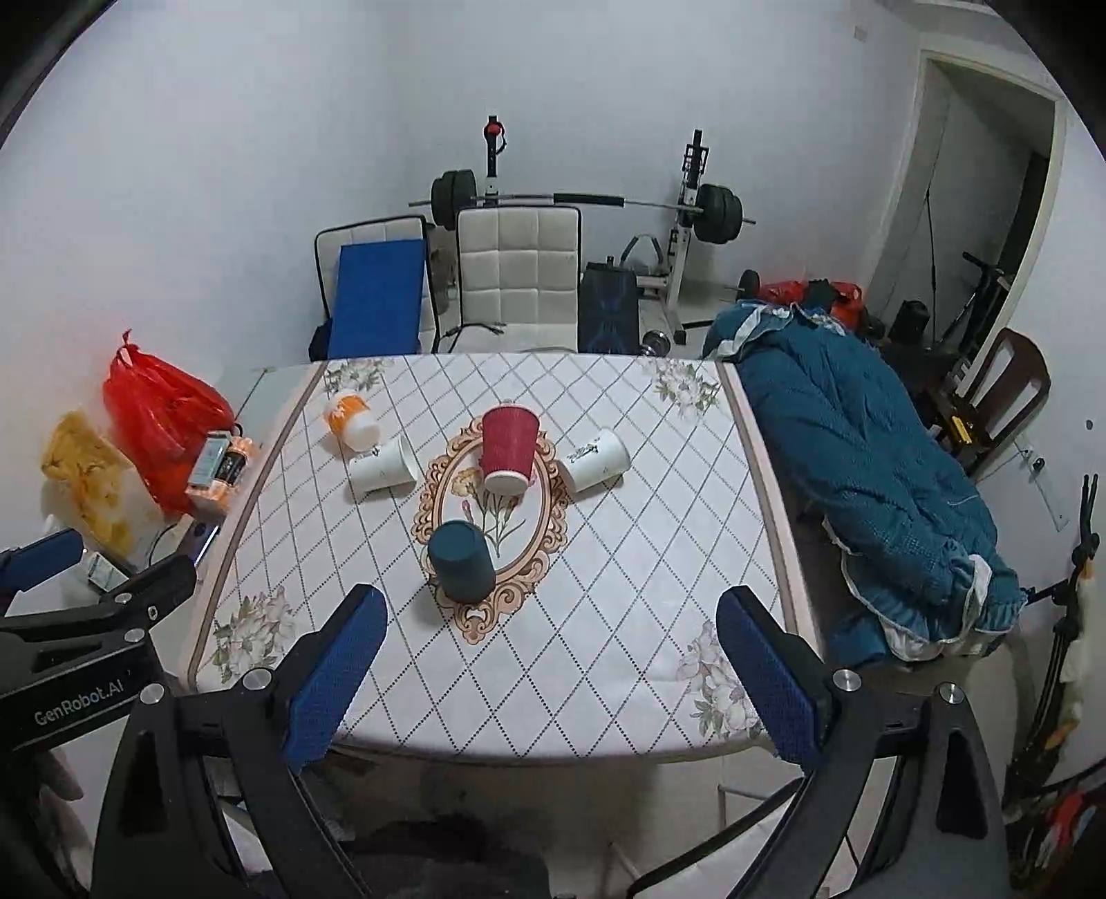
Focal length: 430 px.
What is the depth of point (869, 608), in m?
0.907
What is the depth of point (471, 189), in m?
1.751
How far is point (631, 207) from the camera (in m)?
2.070
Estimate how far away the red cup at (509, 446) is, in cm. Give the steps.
True size ≈ 13.1 cm
Edges: (507, 495), (511, 405)
Apparent size = √((511 − 507)² + (495 − 405)²) = 90 px
Depth = focal length × true size ÷ apparent size = 430 × 13.1 ÷ 90 = 62.6 cm
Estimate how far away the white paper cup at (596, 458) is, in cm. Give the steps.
True size ≈ 10.0 cm
Edges: (561, 477), (624, 445)
Apparent size = √((624 − 561)² + (477 − 445)²) = 71 px
Depth = focal length × true size ÷ apparent size = 430 × 10.0 ÷ 71 = 60.6 cm
